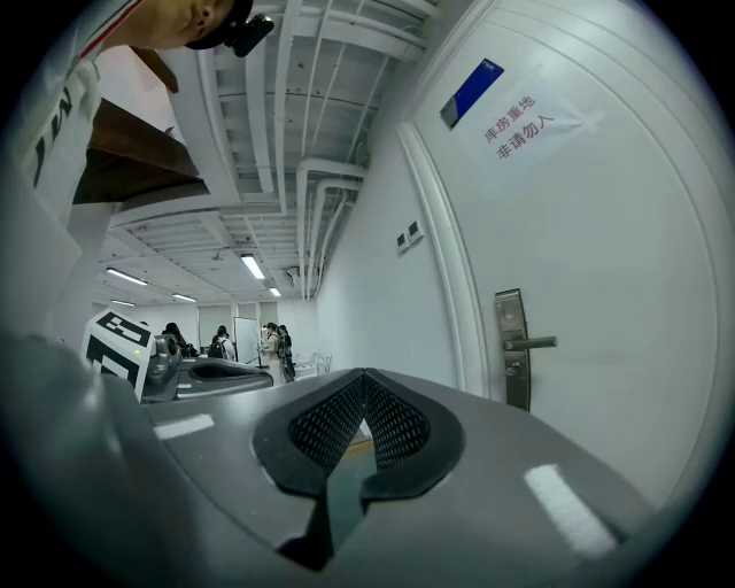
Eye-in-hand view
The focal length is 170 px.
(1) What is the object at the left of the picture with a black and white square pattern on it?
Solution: It is a white block with black fiducial-style markers on its faces.
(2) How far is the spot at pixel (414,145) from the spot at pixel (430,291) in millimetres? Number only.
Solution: 643
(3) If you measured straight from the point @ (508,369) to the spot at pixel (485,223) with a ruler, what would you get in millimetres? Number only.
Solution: 394
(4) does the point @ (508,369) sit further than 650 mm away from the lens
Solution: No
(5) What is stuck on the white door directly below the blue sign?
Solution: A paper with red Chinese characters
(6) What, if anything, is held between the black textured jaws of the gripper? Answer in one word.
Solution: Nothing
